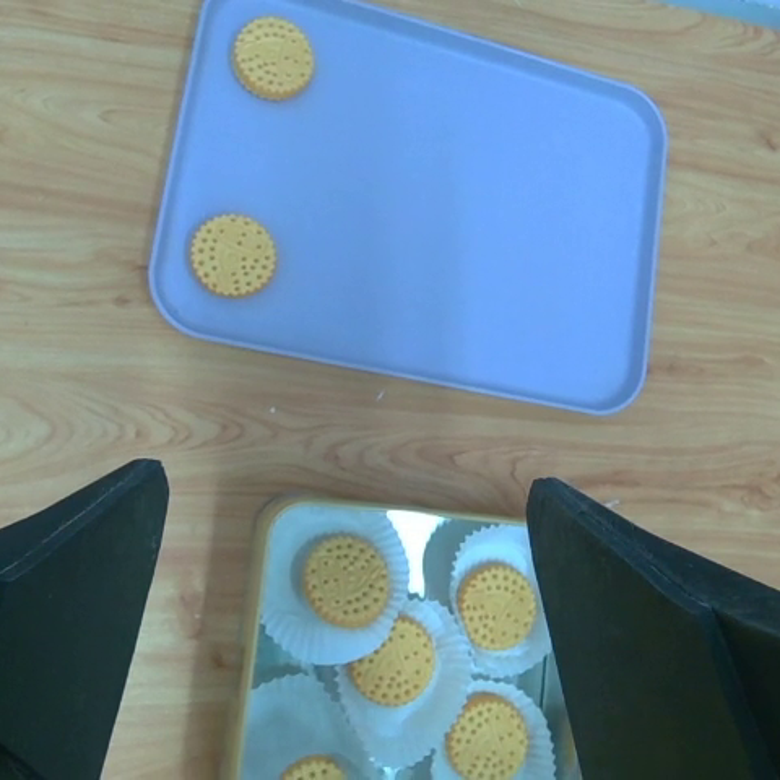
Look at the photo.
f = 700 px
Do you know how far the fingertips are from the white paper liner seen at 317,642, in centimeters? It measures 24.1 cm.
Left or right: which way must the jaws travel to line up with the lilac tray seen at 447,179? right
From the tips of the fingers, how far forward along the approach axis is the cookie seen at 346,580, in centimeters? 8.5 cm ahead.
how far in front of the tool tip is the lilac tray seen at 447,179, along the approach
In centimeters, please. Looks like 30.3 cm.
